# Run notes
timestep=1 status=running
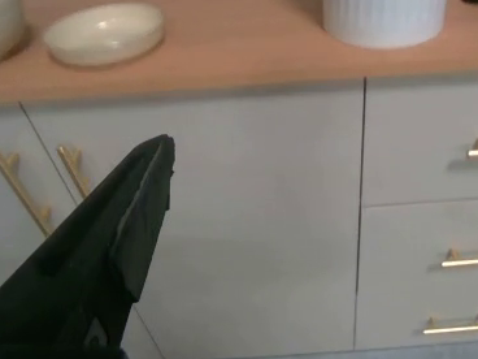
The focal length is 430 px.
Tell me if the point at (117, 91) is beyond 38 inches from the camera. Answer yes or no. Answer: no
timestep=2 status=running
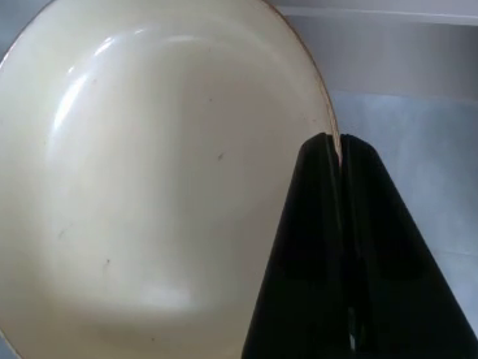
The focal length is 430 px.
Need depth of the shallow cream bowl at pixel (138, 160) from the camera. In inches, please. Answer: 7 inches from the camera.
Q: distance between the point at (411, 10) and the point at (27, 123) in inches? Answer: About 13 inches, straight-line.
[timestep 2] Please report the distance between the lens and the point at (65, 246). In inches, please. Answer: 8 inches from the camera.
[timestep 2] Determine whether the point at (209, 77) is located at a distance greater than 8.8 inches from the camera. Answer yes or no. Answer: no
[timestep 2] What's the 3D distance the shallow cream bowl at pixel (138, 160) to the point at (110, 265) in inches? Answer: 2 inches or so.
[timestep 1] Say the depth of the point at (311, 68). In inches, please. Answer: Around 17 inches.
